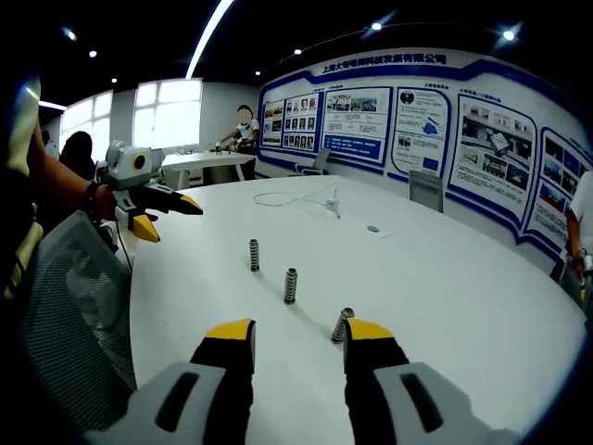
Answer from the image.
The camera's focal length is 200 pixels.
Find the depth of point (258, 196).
Point (258, 196) sits about 73.1 cm away.
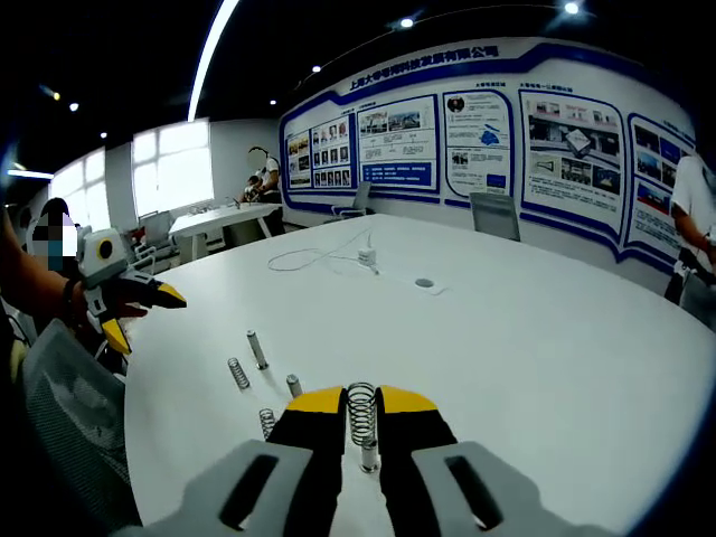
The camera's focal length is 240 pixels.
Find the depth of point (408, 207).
Point (408, 207) sits about 256.1 cm away.
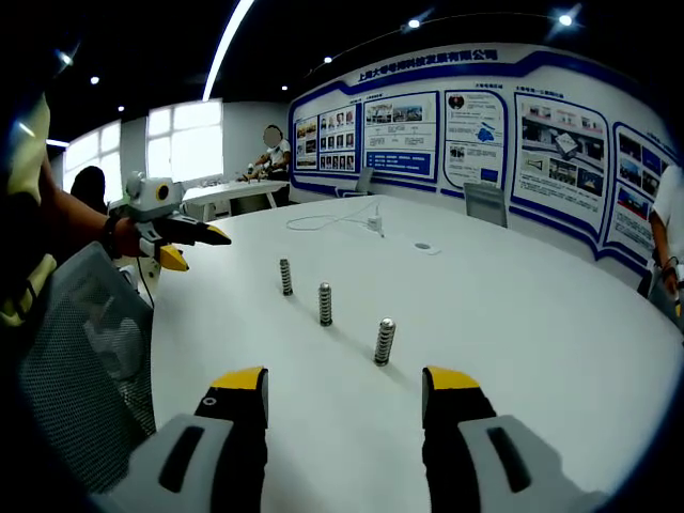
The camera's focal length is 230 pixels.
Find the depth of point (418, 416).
Point (418, 416) sits about 16.5 cm away.
